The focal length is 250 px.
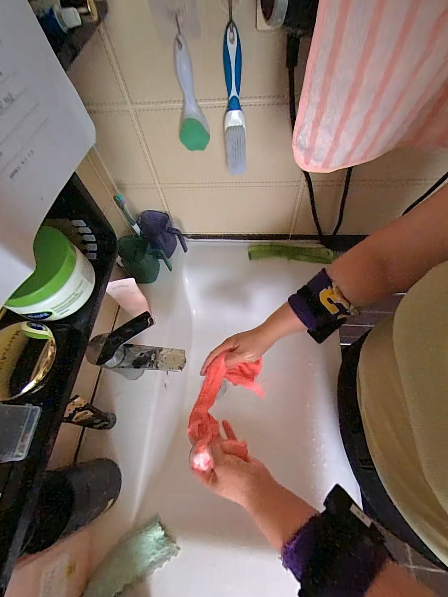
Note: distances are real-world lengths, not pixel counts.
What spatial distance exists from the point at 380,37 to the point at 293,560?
51.3cm

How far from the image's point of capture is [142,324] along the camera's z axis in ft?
1.364

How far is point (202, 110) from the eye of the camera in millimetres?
414

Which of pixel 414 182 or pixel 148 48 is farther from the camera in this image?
pixel 414 182

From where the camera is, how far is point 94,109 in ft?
1.406

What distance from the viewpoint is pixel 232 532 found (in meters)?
0.436

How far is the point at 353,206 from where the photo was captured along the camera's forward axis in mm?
539

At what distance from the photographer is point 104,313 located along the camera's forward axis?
530 millimetres

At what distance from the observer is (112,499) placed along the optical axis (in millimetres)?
423

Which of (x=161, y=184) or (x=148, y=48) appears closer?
(x=148, y=48)

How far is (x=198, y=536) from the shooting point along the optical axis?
0.426m

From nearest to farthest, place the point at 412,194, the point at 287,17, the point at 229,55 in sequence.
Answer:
the point at 287,17, the point at 229,55, the point at 412,194

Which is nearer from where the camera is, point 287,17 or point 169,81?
point 287,17

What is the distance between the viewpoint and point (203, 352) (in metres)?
0.685

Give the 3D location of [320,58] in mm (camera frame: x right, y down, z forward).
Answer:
(82, -203, 215)

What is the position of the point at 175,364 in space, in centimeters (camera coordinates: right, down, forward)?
(-8.3, 11.3, 43.2)

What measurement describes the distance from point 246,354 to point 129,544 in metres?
0.353

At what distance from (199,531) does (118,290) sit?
0.445 meters

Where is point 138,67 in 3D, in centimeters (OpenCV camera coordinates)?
(-12.6, -34.1, 37.4)

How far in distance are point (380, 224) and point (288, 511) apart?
579mm

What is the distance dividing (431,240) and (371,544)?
369 mm

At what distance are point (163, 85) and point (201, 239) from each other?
13.59 inches

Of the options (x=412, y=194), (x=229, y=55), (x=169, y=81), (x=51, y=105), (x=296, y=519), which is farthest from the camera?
(x=412, y=194)
